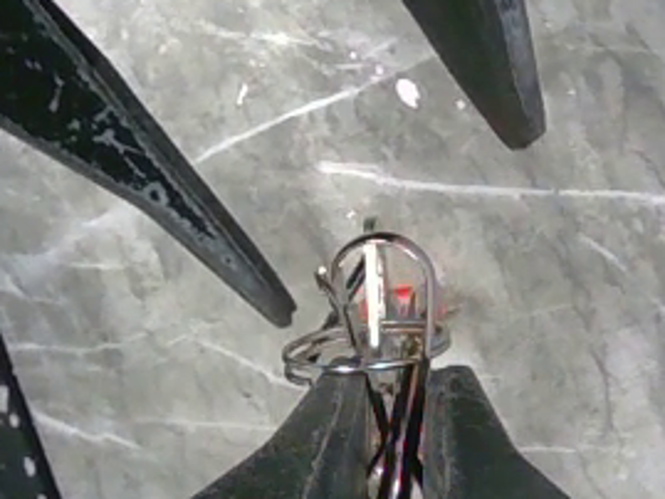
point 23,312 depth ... 32.0 cm
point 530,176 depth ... 30.1 cm
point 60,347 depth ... 32.0 cm
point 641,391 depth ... 30.5 cm
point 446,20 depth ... 17.3 cm
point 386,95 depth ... 30.2 cm
